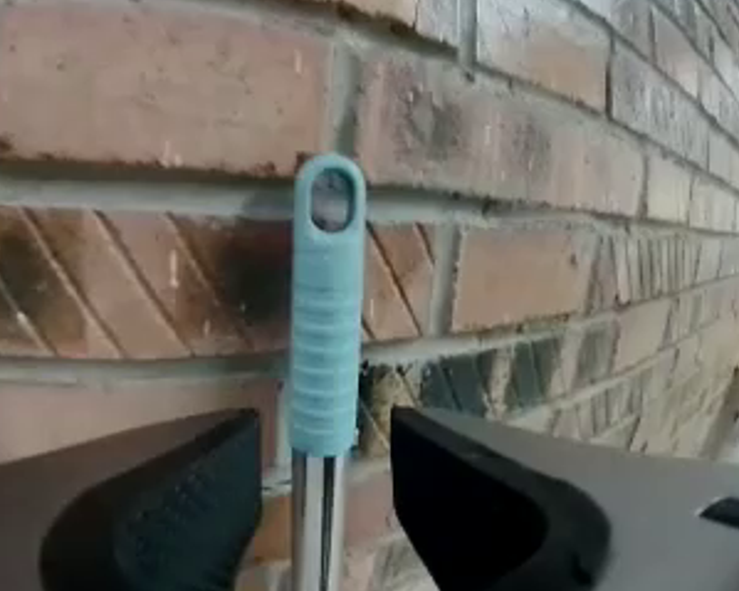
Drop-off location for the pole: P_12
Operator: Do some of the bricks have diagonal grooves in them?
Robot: Yes, several of the bricks have slanted grooves across their faces.
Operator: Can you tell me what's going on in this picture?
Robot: A gripper's two dark-tipped jaws are open on either side of a light blue handle on a shiny metal pole, in front of a brick wall.
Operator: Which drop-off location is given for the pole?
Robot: P_12
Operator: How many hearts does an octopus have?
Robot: An octopus has three hearts.
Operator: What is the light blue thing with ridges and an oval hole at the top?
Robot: It looks like the plastic grip at the end of a metal pole, such as a mop or broom handle.
Operator: How far from the camera would you say the spot near (325,332) is? Use cm.
Robot: 12.0
